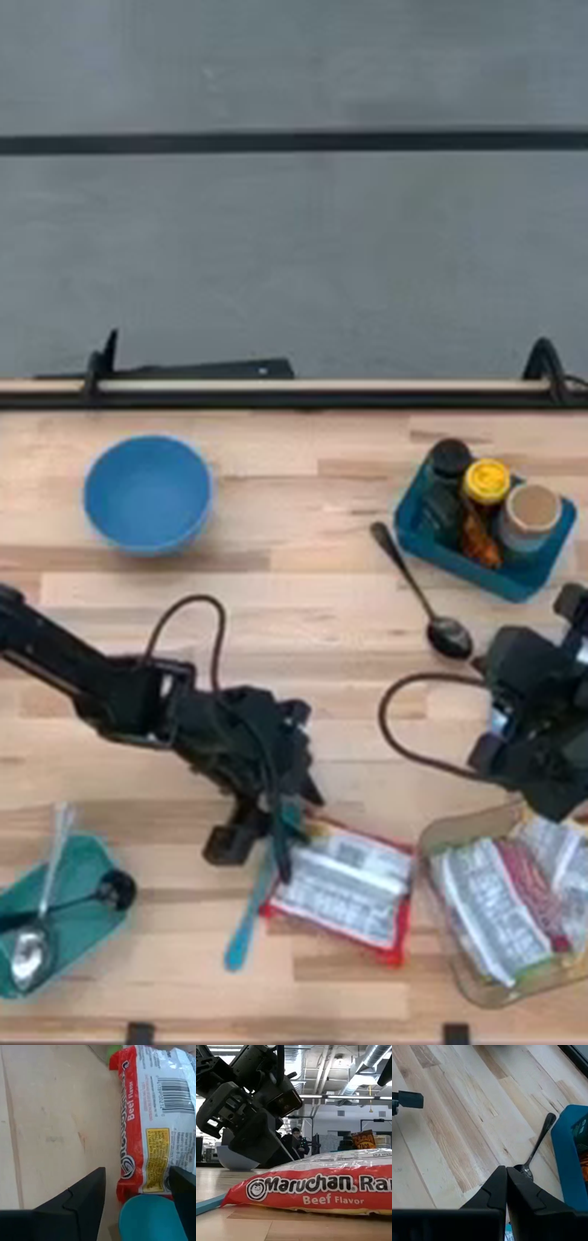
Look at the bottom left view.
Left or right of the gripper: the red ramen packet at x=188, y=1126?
To line up with the red ramen packet at x=188, y=1126, the gripper must shift right.
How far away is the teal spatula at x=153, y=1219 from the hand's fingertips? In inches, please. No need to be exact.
Measured from the fingertips, the teal spatula at x=153, y=1219 is 1 in away.
